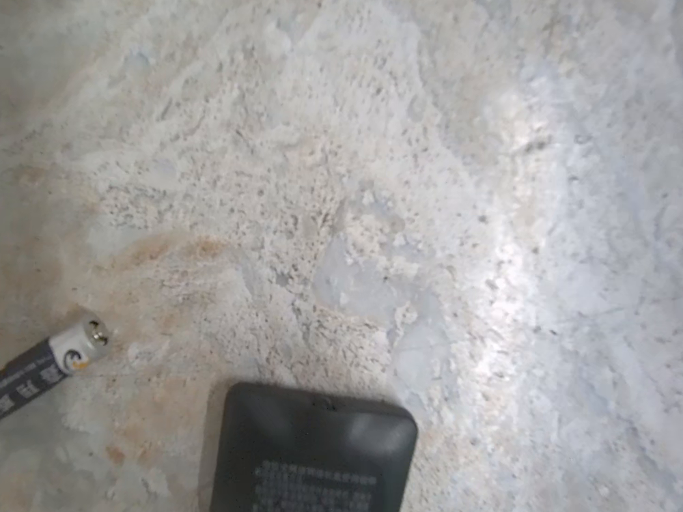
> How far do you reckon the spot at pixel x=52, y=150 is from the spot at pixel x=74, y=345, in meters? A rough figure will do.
about 0.04 m
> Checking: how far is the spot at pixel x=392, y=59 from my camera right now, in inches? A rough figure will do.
about 4 in
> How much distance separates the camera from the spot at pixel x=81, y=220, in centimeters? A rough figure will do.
about 10 cm
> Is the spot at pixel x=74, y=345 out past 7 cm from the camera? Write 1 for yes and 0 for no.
1
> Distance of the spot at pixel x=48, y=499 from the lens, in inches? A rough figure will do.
about 4 in
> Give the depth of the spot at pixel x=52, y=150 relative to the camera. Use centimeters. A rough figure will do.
about 9 cm
